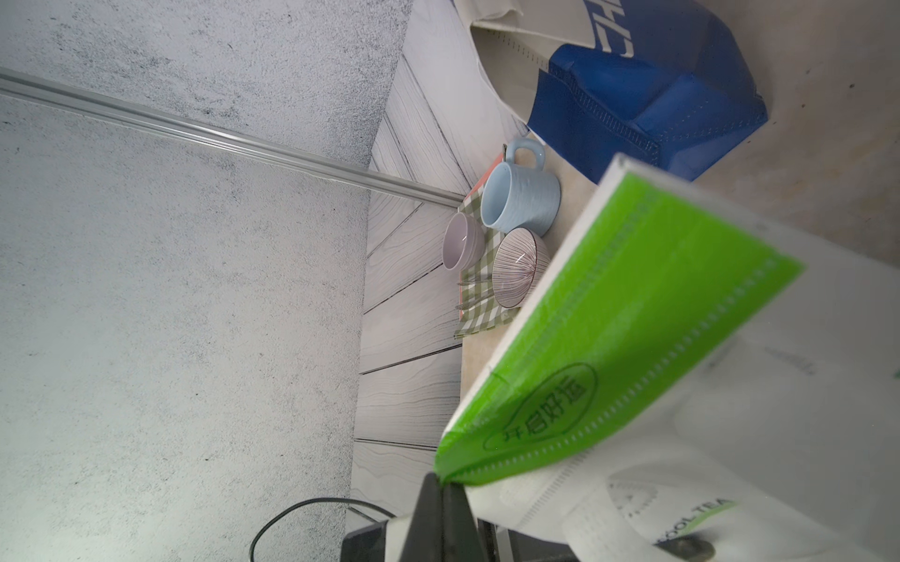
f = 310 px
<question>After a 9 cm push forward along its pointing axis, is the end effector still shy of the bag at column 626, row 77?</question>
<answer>Yes.</answer>
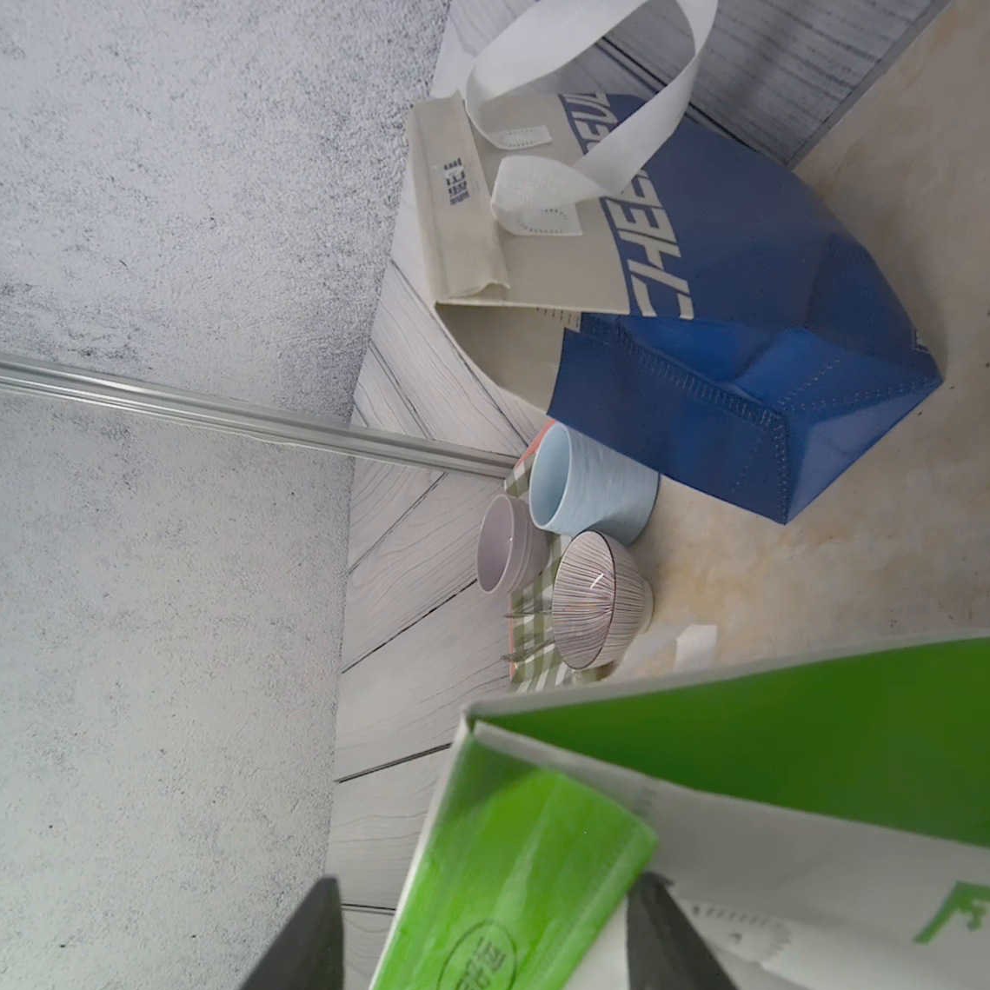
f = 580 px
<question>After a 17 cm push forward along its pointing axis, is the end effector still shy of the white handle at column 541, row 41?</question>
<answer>Yes.</answer>
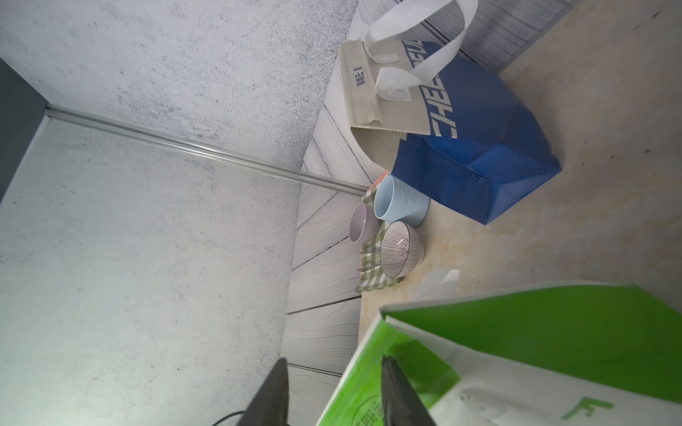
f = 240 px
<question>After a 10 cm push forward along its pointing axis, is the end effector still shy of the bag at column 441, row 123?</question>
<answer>Yes.</answer>
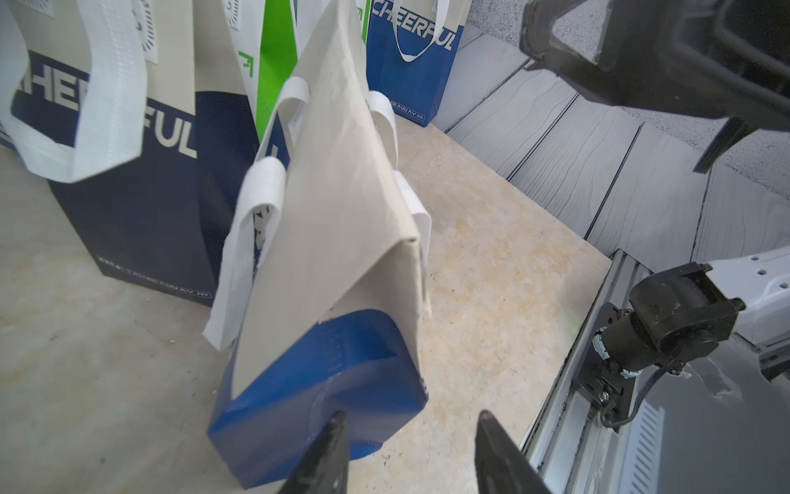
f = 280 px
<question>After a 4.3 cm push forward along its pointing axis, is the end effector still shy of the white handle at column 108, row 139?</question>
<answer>Yes.</answer>
